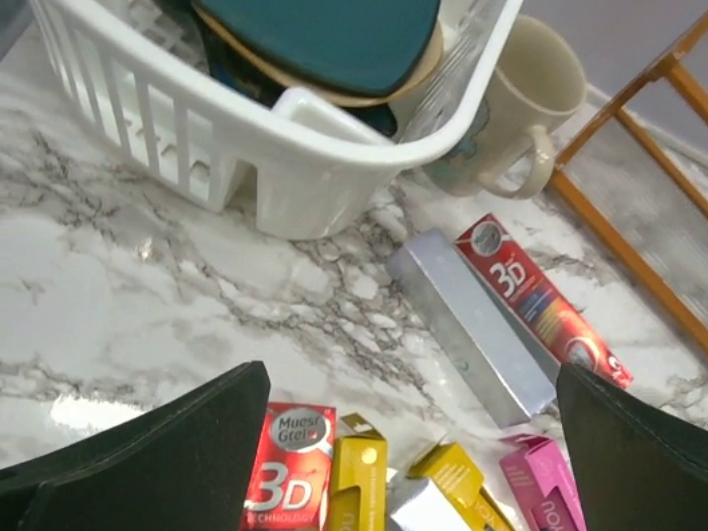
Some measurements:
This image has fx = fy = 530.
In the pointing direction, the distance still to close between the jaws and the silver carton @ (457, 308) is 18.0 centimeters.
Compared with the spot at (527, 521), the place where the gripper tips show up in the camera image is higher.
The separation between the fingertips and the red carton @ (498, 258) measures 31.0 centimeters.
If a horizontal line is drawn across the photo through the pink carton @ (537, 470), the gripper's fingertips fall above it.
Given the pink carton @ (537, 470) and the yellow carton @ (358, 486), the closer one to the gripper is the yellow carton.
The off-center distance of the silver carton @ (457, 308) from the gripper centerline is 2.6 centimeters to the right.
